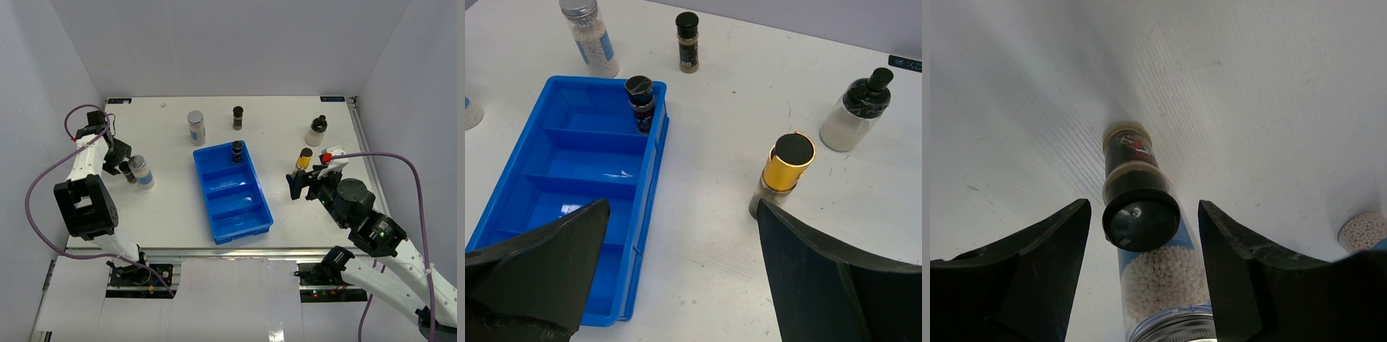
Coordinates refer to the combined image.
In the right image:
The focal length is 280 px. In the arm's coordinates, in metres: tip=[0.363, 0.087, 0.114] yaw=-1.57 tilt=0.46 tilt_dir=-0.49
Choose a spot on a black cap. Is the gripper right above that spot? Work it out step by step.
Black cap: pixel (1142, 224)
Where the gripper would land: (1143, 205)
Offset right in the image: about -0.003 m
Offset up in the image: about -0.002 m
Image right, in the arm's axes = (cos(yaw), sin(yaw)) = (cos(-1.57), sin(-1.57)) = (0.001, -1.000)
Image up, in the arm's axes = (-sin(yaw), cos(yaw)) = (1.000, 0.001)
Move = offset right * image right + offset up * image up = -0.003 * (0.001, -1.000) + (-0.002) * (1.000, 0.001) = (-0.002, 0.003) m
New position = tip + move = (0.363, 0.087) + (-0.002, 0.003) = (0.361, 0.090) m
Length of the move = sqrt((-0.002)^2 + 0.003^2) = 0.004 m
Lined up (within 0.02 m)? 0.004 < 0.02, so yes
